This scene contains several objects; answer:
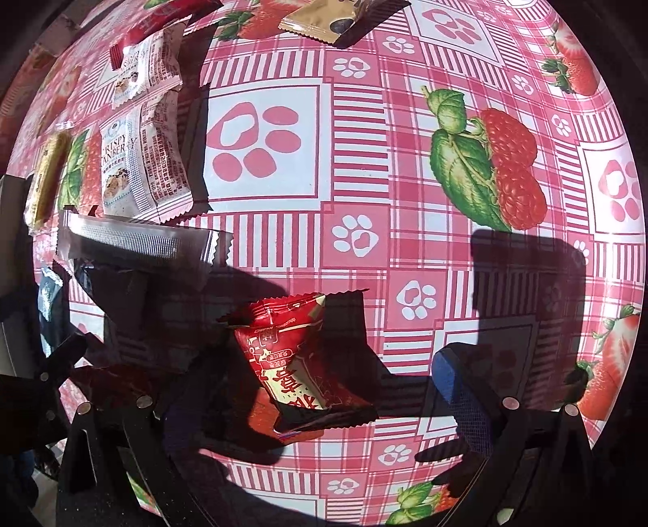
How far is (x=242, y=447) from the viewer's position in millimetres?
106

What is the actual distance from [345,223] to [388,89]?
0.068 m

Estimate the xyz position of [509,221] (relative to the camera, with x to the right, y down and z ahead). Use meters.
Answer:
(0.085, -0.025, 0.091)

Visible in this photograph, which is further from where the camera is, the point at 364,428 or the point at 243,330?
the point at 364,428

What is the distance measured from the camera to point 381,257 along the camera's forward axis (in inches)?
3.77

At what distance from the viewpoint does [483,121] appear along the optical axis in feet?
0.286

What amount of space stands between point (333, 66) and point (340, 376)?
14.3 centimetres

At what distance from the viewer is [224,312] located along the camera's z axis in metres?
0.099

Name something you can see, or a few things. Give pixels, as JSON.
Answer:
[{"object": "gold packet", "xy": [319, 20]}, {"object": "silver-edged packet", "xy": [137, 243]}, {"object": "red snack packet", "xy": [292, 360]}]

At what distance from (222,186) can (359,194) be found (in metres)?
0.058

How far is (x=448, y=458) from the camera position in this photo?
103 millimetres

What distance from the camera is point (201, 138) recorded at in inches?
3.74

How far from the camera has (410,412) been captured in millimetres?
101

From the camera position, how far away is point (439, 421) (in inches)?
3.97

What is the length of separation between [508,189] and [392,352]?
9.3 cm

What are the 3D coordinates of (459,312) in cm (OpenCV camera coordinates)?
(5.7, 1.6, 9.6)
